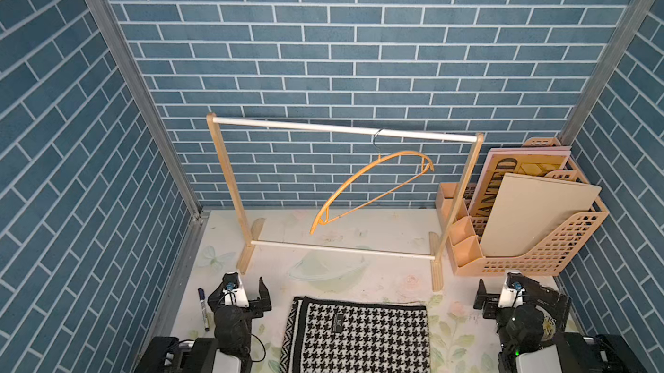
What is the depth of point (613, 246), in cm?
87.4
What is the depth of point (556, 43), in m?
0.84
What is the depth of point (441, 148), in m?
1.09
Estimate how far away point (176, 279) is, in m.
1.09
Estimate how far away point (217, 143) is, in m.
0.82
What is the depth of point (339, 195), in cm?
79.2
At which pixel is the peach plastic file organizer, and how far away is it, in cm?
(530, 217), 95.6 cm
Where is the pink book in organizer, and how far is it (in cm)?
(499, 162), 97.2 cm
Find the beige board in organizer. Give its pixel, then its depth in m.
(530, 205), 0.938 m
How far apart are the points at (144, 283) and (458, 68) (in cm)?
102.4
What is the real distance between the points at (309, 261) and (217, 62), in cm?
59.3
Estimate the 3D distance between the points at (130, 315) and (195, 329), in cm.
16.2
